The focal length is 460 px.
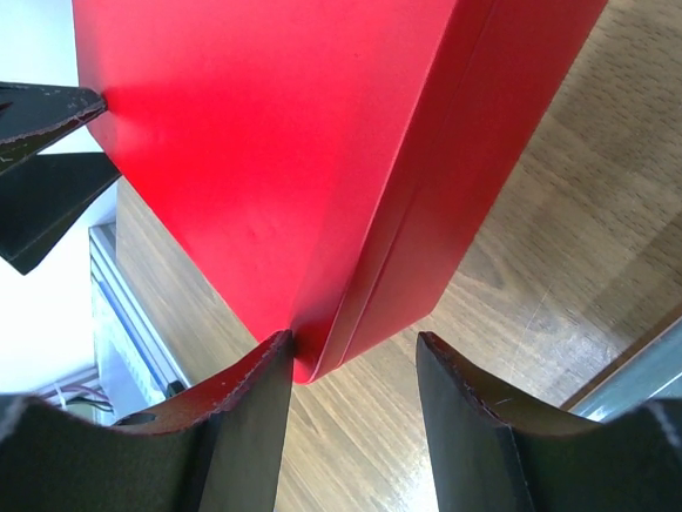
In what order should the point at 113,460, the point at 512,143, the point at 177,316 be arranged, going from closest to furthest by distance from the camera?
1. the point at 113,460
2. the point at 512,143
3. the point at 177,316

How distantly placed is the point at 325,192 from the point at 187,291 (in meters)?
0.287

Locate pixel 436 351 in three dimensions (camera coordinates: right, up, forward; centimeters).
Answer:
(2.5, -2.4, 11.6)

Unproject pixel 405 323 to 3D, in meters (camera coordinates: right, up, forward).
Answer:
(0.024, -0.024, 0.166)

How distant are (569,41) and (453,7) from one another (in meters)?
0.052

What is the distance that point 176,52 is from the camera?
0.493ft

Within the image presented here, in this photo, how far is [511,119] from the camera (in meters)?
0.118

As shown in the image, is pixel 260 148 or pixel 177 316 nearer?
pixel 260 148

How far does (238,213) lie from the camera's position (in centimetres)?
14.7

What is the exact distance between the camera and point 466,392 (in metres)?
0.086

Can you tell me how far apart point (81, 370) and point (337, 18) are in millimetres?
723

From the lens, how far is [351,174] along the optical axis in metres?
0.106

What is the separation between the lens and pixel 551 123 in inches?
5.05

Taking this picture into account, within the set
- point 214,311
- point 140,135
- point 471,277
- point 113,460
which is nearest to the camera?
point 113,460

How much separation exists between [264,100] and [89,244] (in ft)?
1.641

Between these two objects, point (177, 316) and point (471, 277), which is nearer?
point (471, 277)

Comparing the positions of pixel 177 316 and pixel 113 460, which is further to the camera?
pixel 177 316

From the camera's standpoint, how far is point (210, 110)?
0.144 metres

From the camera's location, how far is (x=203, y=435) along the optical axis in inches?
2.59

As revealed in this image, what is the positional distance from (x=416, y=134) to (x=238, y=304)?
96 mm

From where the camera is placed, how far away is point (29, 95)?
0.201 metres

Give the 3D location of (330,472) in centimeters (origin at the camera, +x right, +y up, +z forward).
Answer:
(-0.6, -13.4, 28.3)
